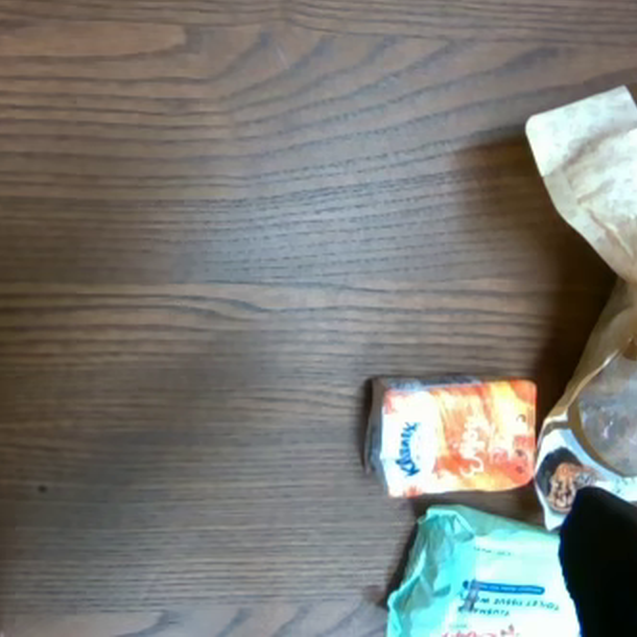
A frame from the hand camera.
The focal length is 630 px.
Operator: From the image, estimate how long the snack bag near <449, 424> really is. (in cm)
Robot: At full length, the snack bag near <449, 424> measures close to 7.9cm.
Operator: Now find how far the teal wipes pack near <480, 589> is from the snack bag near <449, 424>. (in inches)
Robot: From the snack bag near <449, 424> to the teal wipes pack near <480, 589> it is 3.2in.
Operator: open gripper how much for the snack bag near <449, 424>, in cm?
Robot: Edge to edge, the snack bag near <449, 424> spans 5.2cm.
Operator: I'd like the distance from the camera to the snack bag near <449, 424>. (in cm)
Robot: Along the camera's viewing axis, the snack bag near <449, 424> is 29.0cm out.
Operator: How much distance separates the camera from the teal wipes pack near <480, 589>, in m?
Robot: The teal wipes pack near <480, 589> is at a depth of 0.294m.
